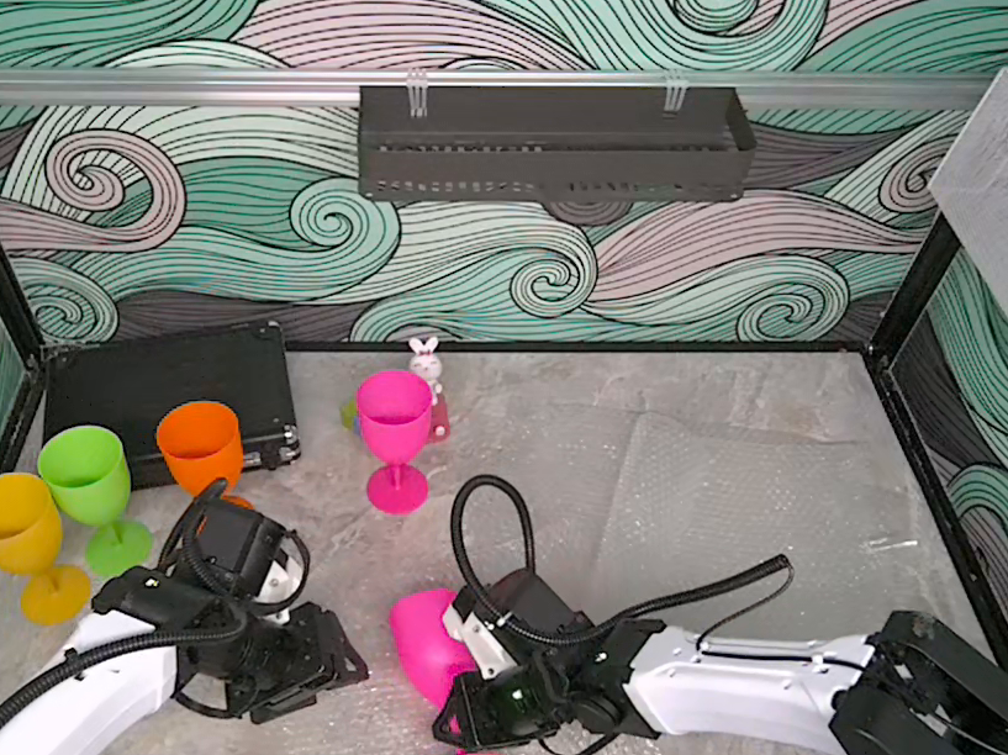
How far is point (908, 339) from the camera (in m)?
1.226
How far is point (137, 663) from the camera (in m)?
0.549
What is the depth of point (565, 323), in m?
1.248
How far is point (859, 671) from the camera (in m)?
0.501
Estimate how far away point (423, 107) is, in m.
0.964
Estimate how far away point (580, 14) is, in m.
0.930
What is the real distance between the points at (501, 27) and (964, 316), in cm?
67.5
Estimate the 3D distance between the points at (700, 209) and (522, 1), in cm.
35.6
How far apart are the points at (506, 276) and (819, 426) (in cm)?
44.7
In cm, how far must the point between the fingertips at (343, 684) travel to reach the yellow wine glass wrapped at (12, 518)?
35.5
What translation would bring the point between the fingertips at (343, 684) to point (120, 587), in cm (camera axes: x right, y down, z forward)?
-13.4, -12.8, -21.2
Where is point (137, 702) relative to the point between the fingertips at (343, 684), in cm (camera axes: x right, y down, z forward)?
-10.6, -6.6, -26.3
